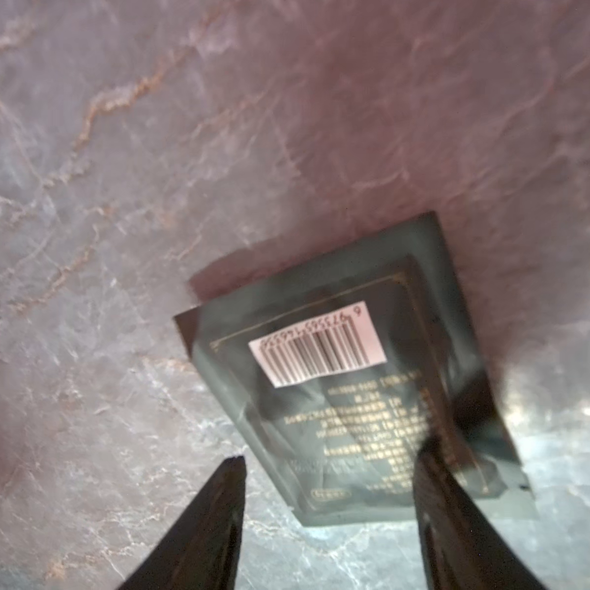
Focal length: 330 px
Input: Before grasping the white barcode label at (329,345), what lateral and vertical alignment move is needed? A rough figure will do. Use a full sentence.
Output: To face the white barcode label at (329,345) head-on, the hand should translate 0.00 m to the right and 0.03 m up.
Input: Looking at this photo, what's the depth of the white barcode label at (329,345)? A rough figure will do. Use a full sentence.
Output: The estimated depth of the white barcode label at (329,345) from the camera is 0.09 m.
